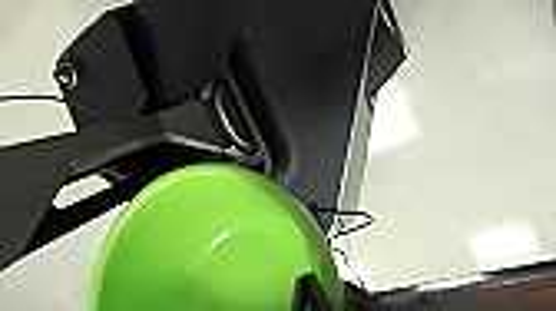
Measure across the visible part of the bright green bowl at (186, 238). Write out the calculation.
Actual size ≈ 12.6 cm
Edge pixels: (107, 238), (322, 238)
Apparent size = 322 - 107 = 215 px
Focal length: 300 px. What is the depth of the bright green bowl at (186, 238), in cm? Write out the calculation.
Depth = focal length * actual size / apparent size = 300 * 12.6 / 215 = 17.6 cm
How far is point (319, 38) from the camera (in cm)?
43.1
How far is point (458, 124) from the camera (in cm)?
67.3
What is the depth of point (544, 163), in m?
0.64
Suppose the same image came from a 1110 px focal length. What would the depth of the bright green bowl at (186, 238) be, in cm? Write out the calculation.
Depth = focal length * actual size / apparent size = 1110 * 12.6 / 215 = 65.1 cm
